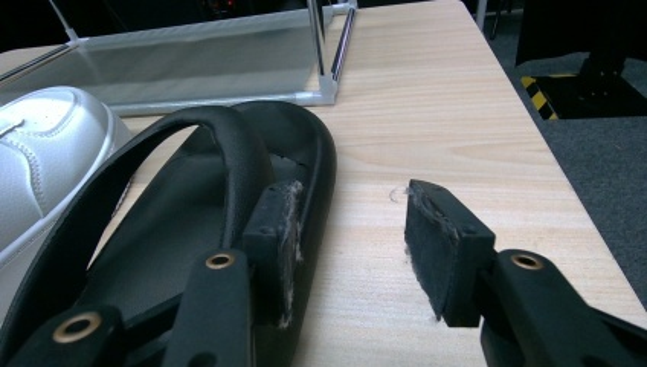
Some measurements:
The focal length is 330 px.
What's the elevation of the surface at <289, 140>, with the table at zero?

17 millimeters.

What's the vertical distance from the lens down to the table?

141 millimeters.

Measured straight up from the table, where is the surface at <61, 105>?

54 millimeters.

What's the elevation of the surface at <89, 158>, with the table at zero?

32 millimeters.

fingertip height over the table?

60 millimeters.

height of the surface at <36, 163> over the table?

49 millimeters.

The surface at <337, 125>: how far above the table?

0 millimeters.

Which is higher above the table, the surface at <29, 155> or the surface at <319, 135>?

The surface at <29, 155>.

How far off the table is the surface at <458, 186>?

0 millimeters.

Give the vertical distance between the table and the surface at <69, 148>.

43 millimeters.

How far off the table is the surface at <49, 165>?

45 millimeters.

